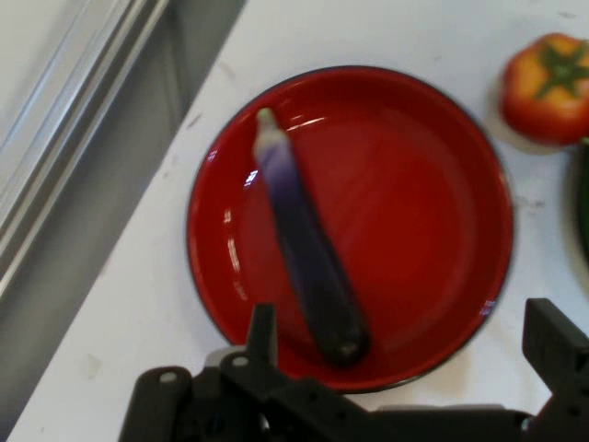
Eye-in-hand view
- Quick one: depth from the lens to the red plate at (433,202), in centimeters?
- 42 cm
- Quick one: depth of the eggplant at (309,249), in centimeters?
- 41 cm
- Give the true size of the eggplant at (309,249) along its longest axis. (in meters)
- 0.20 m
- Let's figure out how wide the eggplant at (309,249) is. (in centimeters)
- 4 cm
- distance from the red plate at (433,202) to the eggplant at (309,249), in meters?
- 0.10 m
